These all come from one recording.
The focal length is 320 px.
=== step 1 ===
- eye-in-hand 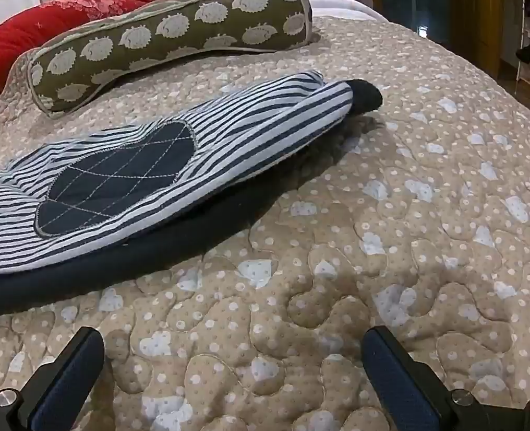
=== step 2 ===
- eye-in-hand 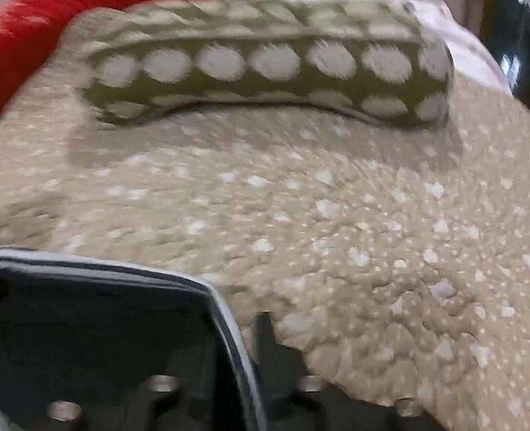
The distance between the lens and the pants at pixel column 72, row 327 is 15.1 cm.
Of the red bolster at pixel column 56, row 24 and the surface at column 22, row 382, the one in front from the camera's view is the surface at column 22, row 382.
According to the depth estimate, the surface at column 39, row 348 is 14.3 cm from the camera.
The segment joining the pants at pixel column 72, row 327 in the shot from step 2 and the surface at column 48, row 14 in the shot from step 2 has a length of 52.7 cm.
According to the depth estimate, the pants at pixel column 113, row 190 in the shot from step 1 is 16.3 cm from the camera.
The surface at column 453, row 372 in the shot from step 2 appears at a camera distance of 13.9 cm.
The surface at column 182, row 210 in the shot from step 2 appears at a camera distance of 22.8 cm.
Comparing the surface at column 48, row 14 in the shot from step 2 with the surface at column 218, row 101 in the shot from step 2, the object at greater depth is the surface at column 48, row 14 in the shot from step 2.
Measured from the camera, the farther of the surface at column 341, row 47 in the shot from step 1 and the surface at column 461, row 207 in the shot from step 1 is the surface at column 341, row 47 in the shot from step 1.
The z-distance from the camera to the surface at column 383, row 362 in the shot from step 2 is 15.0 cm.
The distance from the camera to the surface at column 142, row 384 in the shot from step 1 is 9.6 cm.
